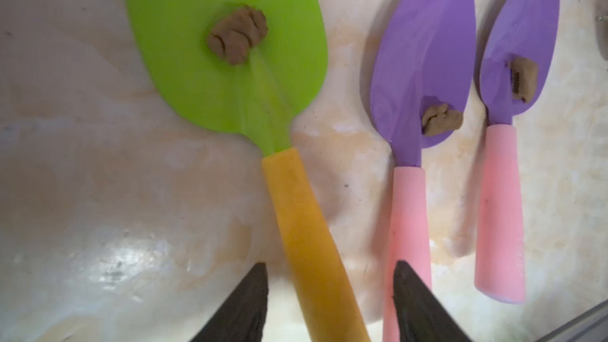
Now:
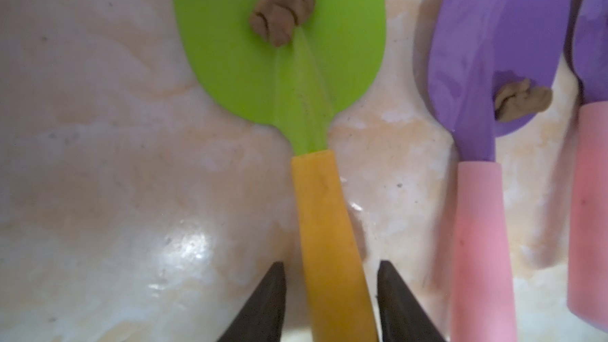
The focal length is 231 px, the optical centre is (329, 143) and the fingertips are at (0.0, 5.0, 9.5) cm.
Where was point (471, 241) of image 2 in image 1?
[401, 232]
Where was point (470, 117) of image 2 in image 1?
[403, 131]
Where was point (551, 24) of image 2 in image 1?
[463, 63]
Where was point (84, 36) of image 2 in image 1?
[52, 35]
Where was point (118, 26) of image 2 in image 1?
[89, 29]
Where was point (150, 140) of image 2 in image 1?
[115, 137]
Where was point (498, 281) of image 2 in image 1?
[421, 266]
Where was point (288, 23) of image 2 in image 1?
[244, 46]
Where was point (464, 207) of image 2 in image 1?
[397, 204]
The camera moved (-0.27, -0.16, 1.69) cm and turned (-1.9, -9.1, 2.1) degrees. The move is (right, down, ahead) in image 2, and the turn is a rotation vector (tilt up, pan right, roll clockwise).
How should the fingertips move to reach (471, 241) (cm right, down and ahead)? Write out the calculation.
Same point in image 1: (401, 232)
Lens distortion: small
With the camera's turn undone = (401, 232) rotated by (1.9, 9.1, -2.1) degrees = (446, 225)
Shift in x = 446 − 471 = -25 px
Pixels from centre = 446 − 329 = 117 px
Depth = (focal length × move right − pixels from centre × move ahead) / shift = (231 × (-0.27) − 117 × 1.69) / (-25) = (-62.37 − 197.73) / (-25) = -260.1 / (-25) = 10.4 cm
Right of the camera ≈ 6.4 cm
Down from the camera ≈ 4.1 cm
Offset = (right, down, depth) − fingertips = (6.4, 4.1, 10.4) − (0.0, 5.0, 9.5) = (6.4, -0.9, 0.9) cm
Between the fingers? no
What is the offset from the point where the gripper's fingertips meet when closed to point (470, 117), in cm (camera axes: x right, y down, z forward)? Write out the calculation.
Same point in image 1: (403, 131)
Lens distortion: small
With the camera's turn undone = (403, 131) rotated by (1.9, 9.1, -2.1) degrees = (446, 119)
Shift in x = 446 − 470 = -24 px
Pixels from centre = 446 − 329 = 117 px
Depth = (focal length × move right − pixels from centre × move ahead) / shift = (231 × (-0.27) − 117 × 1.69) / (-24) = (-62.37 − 197.73) / (-24) = -260.1 / (-24) = 10.8 cm
Right of the camera = (x − centre x) × depth / focal length = (470 − 329) × 10.8 / 231 = 6.6 cm
Down from the camera = (y − centre y) × depth / focal length = (117 − 143) × 10.8 / 231 = -1.2 cm
Offset = (right, down, depth) − fingertips = (6.6, -1.2, 10.8) − (0.0, 5.0, 9.5) = (6.6, -6.2, 1.3) cm
Between the fingers? no
